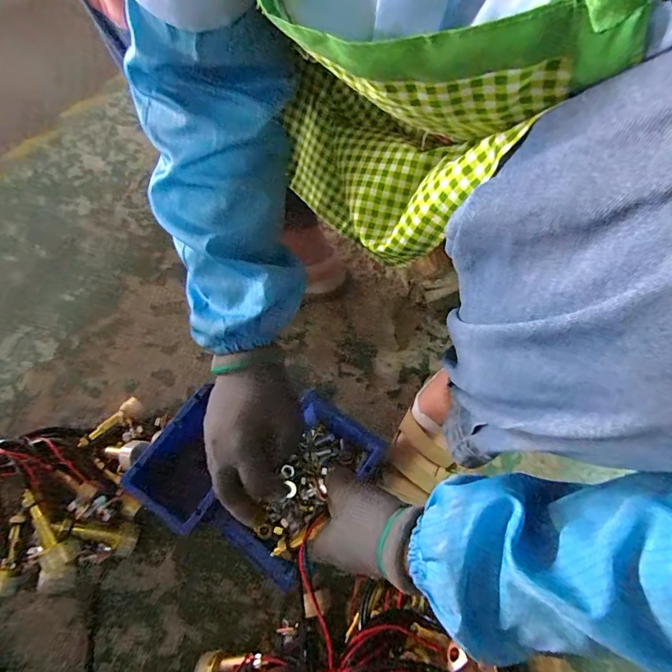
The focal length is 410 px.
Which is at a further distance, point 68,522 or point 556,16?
point 68,522

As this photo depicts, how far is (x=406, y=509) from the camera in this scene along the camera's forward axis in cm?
29.2

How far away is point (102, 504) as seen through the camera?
17.54 inches

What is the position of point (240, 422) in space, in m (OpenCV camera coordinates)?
(-0.078, 0.070, 0.333)

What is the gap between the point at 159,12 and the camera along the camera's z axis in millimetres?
248

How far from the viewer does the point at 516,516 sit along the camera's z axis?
0.225 meters

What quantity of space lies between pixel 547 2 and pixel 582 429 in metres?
0.154

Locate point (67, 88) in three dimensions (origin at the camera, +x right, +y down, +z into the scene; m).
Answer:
(-0.752, -0.693, 1.149)

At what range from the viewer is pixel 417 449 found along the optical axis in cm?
46.6

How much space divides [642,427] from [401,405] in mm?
426

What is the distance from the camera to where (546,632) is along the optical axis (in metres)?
0.216

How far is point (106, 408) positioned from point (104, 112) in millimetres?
781

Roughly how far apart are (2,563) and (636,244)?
607mm

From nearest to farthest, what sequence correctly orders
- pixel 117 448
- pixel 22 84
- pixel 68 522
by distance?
pixel 68 522 < pixel 117 448 < pixel 22 84

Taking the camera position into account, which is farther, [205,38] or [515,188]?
[205,38]

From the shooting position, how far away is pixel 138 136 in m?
0.902

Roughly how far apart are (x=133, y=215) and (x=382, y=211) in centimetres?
64.1

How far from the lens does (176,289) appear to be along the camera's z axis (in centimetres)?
68.1

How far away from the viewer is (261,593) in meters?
0.446

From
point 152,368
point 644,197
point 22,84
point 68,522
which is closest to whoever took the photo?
point 644,197

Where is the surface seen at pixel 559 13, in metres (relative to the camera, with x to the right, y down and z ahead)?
(0.073, -0.105, 0.133)

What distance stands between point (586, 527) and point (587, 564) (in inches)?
0.86

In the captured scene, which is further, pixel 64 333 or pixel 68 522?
pixel 64 333
